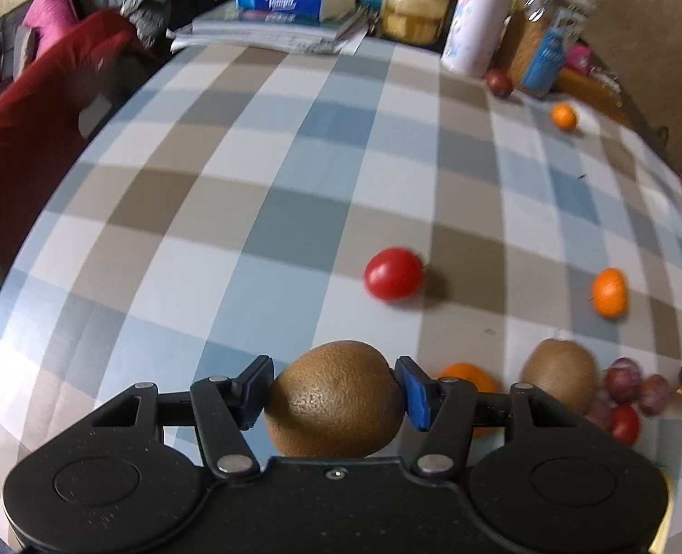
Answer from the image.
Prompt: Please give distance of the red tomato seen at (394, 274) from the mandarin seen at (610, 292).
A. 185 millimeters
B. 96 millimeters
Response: A

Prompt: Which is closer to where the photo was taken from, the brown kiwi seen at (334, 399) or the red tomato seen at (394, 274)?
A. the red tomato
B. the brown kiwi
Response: B

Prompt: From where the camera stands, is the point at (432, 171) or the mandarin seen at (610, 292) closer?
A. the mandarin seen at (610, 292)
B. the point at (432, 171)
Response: A

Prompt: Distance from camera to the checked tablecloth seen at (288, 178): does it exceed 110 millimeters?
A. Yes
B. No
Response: A

